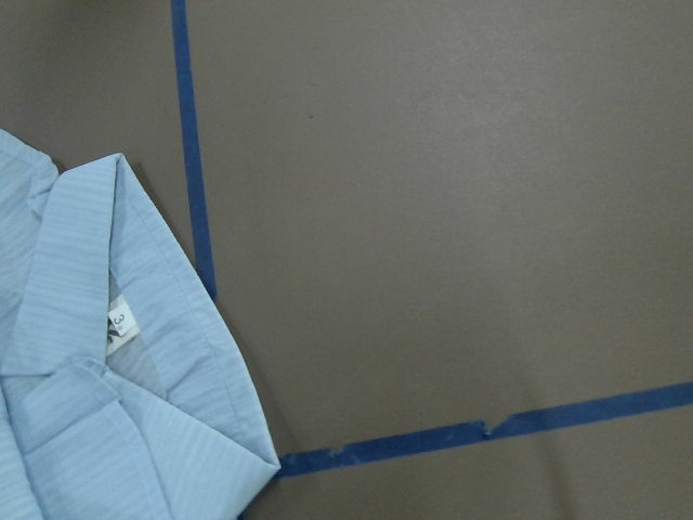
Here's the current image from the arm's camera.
Which of point [280, 30] and point [280, 296] is at the front, depth-wise? Use a full sentence.
Between point [280, 296] and point [280, 30], the nearer to the camera turns out to be point [280, 296].

For this image, is point [435, 221] less than 12 centimeters away from the camera?
No.

For this image, determine the depth of point [488, 293]. I need it in centimeters. Roughly is fine. Use a full sentence.
In camera coordinates, point [488, 293] has a depth of 25 centimeters.

What's the z-distance of point [633, 323] from the camera (centimeters)? Roughly is fine. Use a full sentence.
The z-distance from the camera to point [633, 323] is 24 centimeters.

Next, the distance between point [467, 475] and point [488, 293]. I need it in centimeters. Roughly is fine. Use a full sentence.
Measured in 3D, the distance from point [467, 475] to point [488, 293] is 9 centimeters.

